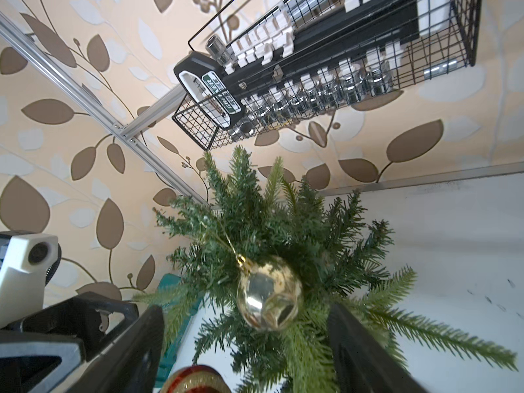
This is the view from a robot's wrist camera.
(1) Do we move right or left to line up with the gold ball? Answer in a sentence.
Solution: For the gold ball, it's right.
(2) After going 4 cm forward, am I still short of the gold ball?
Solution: Yes.
